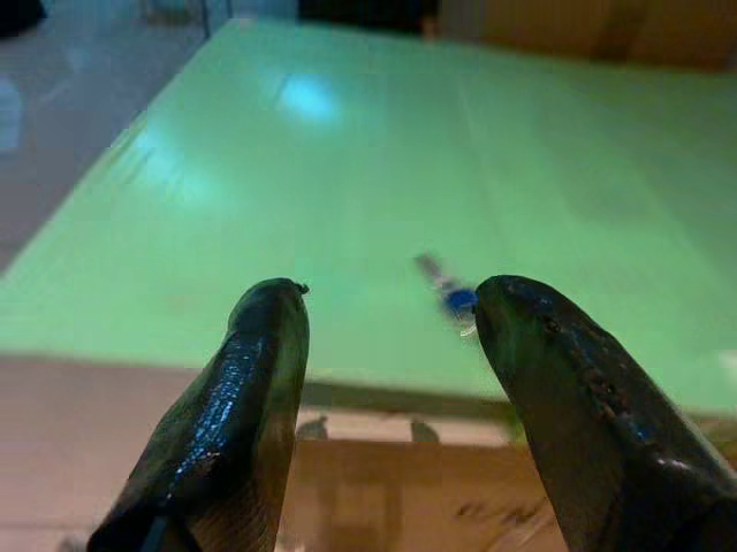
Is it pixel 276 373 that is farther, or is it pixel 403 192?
pixel 403 192

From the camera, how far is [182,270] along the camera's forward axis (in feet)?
0.75

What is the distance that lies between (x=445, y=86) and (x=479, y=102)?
0.04 metres

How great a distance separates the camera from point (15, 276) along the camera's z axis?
21.4cm

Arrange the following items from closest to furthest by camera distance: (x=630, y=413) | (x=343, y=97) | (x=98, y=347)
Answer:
(x=630, y=413)
(x=98, y=347)
(x=343, y=97)

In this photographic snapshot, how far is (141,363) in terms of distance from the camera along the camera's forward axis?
18.8cm

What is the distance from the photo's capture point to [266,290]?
9.0 cm

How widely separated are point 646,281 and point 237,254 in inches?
9.10

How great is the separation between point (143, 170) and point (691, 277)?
0.34 m

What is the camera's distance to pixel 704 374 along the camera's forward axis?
223 mm

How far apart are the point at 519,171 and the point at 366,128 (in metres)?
0.12

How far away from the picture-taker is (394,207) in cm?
28.9

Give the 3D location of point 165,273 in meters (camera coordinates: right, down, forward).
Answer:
(-0.100, 0.002, 0.226)

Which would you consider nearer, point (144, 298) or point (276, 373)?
point (276, 373)

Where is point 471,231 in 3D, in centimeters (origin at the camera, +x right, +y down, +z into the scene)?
(6.1, -2.2, 28.1)

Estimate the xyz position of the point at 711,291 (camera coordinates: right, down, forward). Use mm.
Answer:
(199, 14, 271)

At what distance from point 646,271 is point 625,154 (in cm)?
15.7

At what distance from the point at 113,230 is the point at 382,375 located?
0.530 feet

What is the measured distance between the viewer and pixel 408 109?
39.7cm

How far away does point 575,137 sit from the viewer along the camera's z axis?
1.310 feet

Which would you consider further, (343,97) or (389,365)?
(343,97)

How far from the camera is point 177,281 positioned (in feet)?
0.73

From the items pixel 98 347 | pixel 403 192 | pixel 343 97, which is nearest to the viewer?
pixel 98 347
